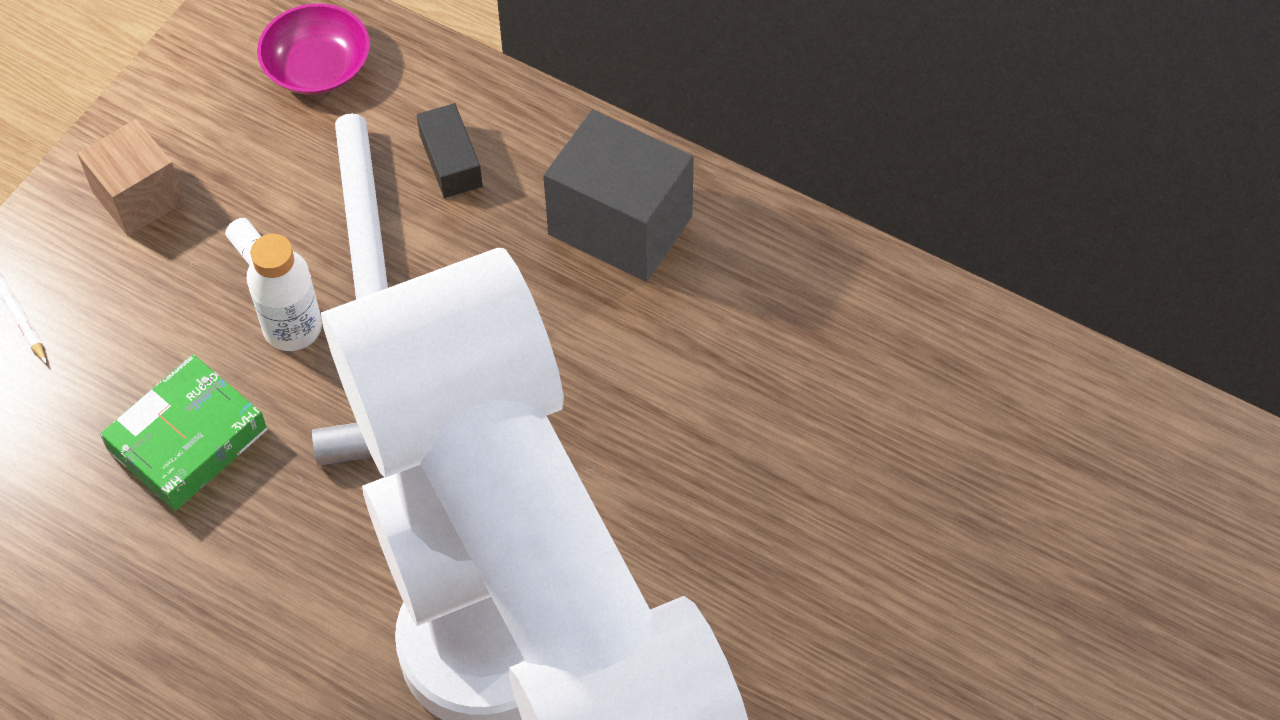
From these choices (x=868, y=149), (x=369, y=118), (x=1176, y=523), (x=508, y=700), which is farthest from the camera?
(x=868, y=149)

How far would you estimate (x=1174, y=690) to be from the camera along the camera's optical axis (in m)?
1.474

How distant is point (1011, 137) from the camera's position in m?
2.096

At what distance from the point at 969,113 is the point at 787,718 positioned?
32.75 inches

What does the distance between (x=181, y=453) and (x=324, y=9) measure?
1.388ft

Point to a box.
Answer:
(184, 432)

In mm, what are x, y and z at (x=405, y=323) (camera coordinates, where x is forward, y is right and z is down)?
(1083, -119, -19)

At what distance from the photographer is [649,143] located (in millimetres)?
1616

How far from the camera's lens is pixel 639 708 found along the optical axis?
1.076m

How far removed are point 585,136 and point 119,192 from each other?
35.9 cm

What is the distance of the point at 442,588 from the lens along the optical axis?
128.7cm

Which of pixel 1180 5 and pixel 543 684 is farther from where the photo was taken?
pixel 1180 5

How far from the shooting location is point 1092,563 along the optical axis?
4.998 feet

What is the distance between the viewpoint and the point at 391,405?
1074 mm

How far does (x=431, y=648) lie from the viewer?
145.7 centimetres

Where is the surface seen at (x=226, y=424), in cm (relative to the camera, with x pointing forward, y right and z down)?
(155.6, -30.1, 4.7)

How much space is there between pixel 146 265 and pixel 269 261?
16.9 centimetres

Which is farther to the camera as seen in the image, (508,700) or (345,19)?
(345,19)
